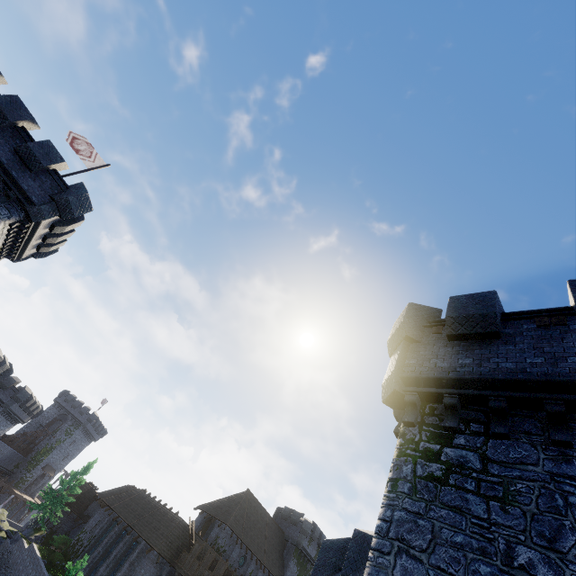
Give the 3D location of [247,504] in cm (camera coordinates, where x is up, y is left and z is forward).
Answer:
(-3138, 581, 4175)

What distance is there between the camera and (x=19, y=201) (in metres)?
15.8

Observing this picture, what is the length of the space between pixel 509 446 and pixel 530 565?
2063mm

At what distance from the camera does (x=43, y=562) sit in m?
30.3

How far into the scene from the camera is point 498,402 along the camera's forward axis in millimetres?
6738

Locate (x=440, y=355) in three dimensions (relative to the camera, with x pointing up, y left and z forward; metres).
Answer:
(-2.01, -4.58, 8.65)

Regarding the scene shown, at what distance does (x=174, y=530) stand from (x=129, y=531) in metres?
5.18

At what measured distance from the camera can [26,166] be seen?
16.0 meters

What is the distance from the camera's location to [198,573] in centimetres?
2600

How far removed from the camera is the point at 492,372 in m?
7.33

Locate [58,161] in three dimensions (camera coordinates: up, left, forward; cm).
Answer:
(736, 1339, 1677)

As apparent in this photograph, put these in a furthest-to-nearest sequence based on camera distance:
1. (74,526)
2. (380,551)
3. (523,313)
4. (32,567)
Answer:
(74,526) → (32,567) → (523,313) → (380,551)

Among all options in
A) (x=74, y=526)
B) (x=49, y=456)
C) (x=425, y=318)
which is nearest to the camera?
(x=425, y=318)

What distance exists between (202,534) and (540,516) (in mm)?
46316

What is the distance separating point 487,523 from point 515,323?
5323 mm

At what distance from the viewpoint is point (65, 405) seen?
2699 inches

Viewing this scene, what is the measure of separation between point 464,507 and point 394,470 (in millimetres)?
1621

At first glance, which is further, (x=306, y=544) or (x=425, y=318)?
(x=306, y=544)

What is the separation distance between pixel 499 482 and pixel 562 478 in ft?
3.31

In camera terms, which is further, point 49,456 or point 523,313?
point 49,456

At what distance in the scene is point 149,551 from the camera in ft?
91.0

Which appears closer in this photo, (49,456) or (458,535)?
(458,535)

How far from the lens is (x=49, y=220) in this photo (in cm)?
1766
